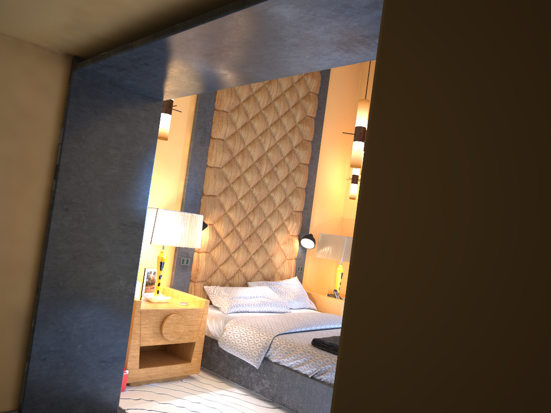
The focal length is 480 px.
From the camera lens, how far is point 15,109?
8.30 feet

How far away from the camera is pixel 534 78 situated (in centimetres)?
42

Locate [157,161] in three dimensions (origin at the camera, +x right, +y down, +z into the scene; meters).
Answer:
(-1.11, -0.52, 4.50)

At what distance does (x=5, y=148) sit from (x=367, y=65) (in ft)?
16.9

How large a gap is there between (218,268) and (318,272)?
173 centimetres

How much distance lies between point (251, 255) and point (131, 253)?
2419mm

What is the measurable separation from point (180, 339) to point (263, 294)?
48.6 inches

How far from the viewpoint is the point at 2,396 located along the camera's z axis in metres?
2.58

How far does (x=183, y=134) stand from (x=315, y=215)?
7.17ft

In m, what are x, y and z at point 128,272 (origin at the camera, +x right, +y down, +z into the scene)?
(-0.93, 0.35, 3.01)

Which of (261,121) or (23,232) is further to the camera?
(261,121)

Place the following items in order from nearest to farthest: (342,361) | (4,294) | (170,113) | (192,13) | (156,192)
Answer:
(342,361), (192,13), (4,294), (170,113), (156,192)

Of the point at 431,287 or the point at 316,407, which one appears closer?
the point at 431,287

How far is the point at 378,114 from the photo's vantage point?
1.74 feet

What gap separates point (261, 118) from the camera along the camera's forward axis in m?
5.25

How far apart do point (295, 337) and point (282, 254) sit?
6.12ft

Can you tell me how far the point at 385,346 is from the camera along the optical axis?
49cm

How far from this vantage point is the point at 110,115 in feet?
9.37

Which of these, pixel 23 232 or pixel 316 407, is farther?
pixel 316 407

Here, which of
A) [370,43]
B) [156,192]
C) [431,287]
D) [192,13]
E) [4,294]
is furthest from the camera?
[156,192]

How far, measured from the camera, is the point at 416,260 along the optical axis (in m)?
0.48

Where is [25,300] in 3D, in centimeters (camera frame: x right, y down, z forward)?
(-138, 47, 263)

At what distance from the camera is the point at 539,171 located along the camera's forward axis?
41 centimetres
